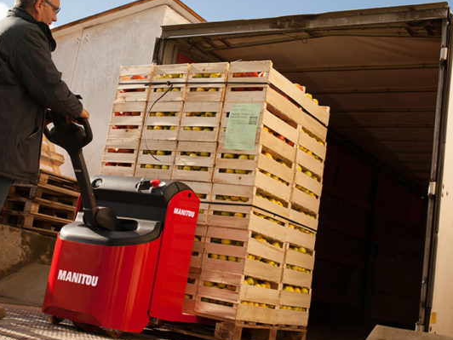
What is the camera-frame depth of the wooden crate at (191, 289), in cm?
512.9
